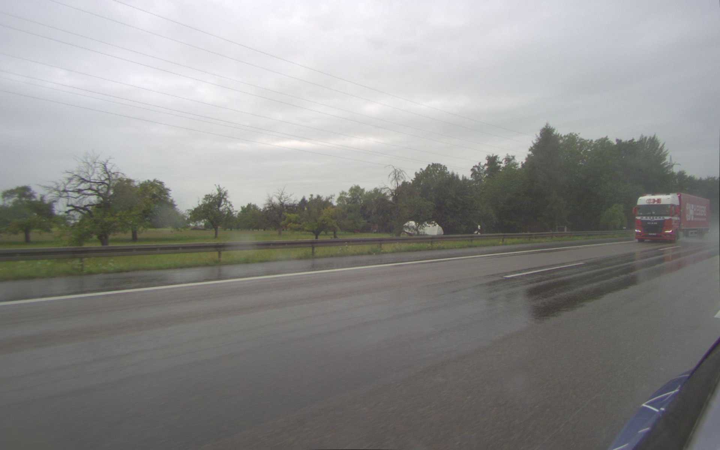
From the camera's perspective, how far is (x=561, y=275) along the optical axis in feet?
33.3

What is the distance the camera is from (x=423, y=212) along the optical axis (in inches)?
1880

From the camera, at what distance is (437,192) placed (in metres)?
48.0

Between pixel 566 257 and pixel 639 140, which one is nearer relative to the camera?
pixel 566 257

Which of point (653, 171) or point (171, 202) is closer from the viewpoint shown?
point (171, 202)

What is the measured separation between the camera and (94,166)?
953 inches

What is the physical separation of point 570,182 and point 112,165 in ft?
208

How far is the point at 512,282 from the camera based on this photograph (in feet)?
29.6

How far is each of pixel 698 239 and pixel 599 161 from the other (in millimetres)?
30517

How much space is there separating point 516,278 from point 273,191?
174 feet

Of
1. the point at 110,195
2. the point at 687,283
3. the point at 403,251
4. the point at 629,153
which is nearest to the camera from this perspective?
the point at 687,283

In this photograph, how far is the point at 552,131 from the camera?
52.5 meters

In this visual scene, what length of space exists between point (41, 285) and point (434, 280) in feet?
29.7

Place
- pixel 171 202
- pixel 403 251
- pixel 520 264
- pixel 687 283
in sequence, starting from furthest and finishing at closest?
pixel 171 202, pixel 403 251, pixel 520 264, pixel 687 283

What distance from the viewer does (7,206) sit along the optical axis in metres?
37.8

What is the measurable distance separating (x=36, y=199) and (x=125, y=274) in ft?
129

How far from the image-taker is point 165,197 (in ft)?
148

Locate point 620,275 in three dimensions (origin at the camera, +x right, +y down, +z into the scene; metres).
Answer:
(7.32, 1.46, 10.27)

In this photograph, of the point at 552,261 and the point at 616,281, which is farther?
the point at 552,261

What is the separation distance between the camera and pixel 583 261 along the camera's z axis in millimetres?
13830

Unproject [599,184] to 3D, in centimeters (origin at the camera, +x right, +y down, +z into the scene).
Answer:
(4063, -578, 6202)

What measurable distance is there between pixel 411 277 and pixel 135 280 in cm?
841

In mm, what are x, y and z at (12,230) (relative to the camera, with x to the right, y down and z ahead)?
(-33663, 934, 36568)
